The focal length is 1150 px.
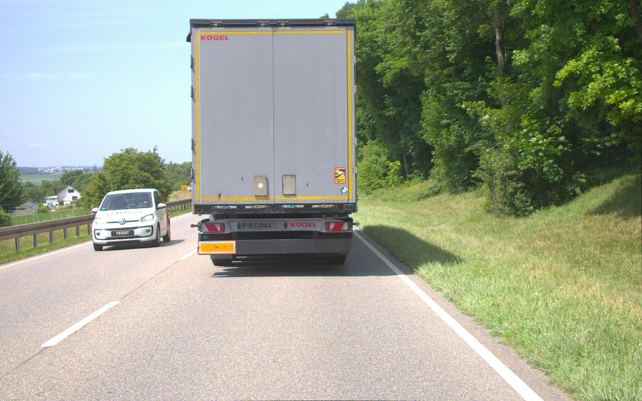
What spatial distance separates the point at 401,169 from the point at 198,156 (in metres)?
59.9

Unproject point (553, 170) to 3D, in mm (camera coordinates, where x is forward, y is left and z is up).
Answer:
(35611, -7290, 794)

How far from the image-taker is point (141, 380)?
8.69 meters

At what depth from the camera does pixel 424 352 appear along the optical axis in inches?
402

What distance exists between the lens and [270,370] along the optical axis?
9143mm

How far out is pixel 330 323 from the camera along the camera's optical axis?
479 inches

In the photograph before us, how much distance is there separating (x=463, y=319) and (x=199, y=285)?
5318 mm

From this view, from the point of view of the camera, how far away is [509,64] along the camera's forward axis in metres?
46.0

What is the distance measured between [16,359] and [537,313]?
5.33 metres

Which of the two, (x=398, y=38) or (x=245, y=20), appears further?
(x=398, y=38)

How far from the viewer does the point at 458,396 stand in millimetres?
8127

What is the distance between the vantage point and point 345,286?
16.5 meters

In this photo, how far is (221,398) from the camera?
8022 mm

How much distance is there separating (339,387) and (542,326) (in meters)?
2.82

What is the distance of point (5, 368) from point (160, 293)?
612 cm

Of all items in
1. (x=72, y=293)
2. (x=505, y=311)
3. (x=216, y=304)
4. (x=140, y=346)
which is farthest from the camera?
(x=72, y=293)

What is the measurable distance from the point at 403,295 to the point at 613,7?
44.0 ft

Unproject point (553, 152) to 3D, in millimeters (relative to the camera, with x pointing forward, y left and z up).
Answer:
(34892, -7145, 1333)

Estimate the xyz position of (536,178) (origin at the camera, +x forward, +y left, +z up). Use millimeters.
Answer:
(35902, -6808, 559)

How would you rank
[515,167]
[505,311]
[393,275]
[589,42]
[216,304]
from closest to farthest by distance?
[505,311], [216,304], [393,275], [589,42], [515,167]

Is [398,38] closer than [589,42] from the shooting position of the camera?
No

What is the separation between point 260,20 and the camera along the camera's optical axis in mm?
17069

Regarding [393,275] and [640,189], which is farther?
[640,189]
